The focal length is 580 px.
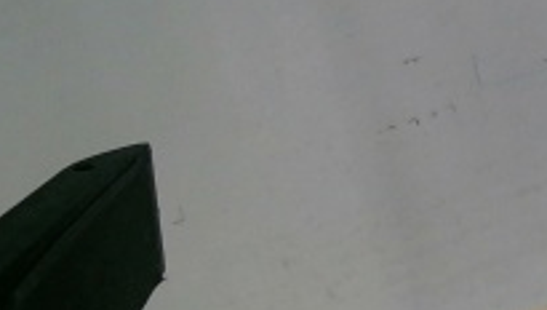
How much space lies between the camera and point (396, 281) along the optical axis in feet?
0.93

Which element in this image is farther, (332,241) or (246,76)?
(332,241)

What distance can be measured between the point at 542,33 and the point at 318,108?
0.352 feet

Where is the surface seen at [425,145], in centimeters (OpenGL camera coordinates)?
(7.1, 0.4, -26.3)

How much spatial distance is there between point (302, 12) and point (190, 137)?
7.5 cm

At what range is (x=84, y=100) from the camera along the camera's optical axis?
26.7 cm

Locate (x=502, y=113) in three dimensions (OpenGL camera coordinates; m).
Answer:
(0.106, 0.019, -0.257)

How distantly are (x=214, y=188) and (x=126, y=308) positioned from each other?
184mm

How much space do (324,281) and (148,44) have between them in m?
0.14

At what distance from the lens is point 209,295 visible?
29.0 cm

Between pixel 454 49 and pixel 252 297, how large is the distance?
0.501 feet

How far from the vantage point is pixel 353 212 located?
10.79 inches

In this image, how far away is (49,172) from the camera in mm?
277

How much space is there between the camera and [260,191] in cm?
27.4

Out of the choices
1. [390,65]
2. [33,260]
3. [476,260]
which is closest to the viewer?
[33,260]

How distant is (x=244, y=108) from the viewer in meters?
0.26

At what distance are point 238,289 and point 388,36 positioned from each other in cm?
14.0

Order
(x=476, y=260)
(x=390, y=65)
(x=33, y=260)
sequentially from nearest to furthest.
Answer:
(x=33, y=260) < (x=390, y=65) < (x=476, y=260)

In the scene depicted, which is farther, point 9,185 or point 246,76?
point 9,185

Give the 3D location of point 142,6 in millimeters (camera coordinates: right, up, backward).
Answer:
(-54, 62, -254)

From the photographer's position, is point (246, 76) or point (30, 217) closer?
point (30, 217)

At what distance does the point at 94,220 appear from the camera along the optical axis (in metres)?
0.08

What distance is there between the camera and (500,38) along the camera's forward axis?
24.7 centimetres
